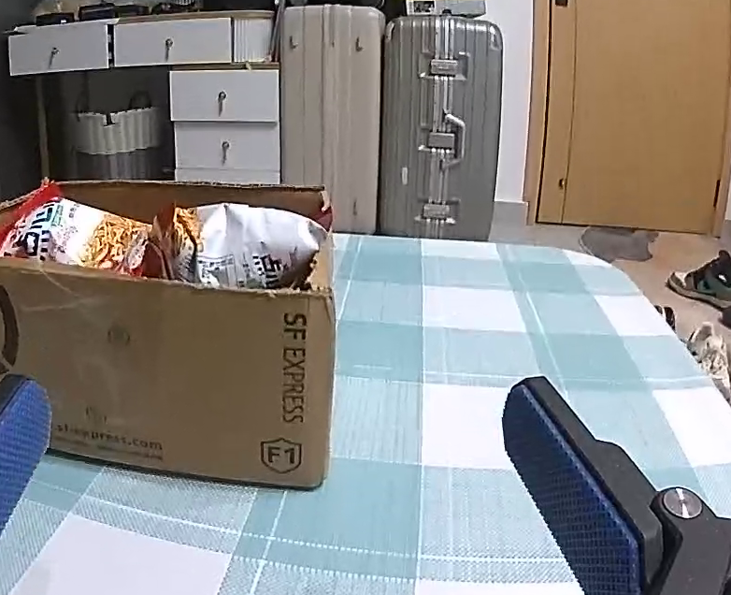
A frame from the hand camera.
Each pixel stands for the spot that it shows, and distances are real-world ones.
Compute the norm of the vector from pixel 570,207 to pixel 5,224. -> 217.0 cm
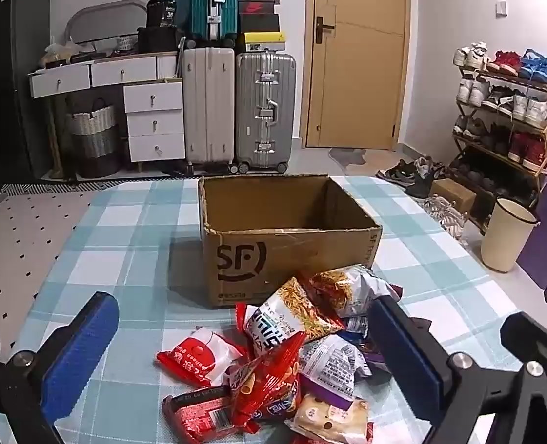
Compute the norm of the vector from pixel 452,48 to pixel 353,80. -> 87.2 cm
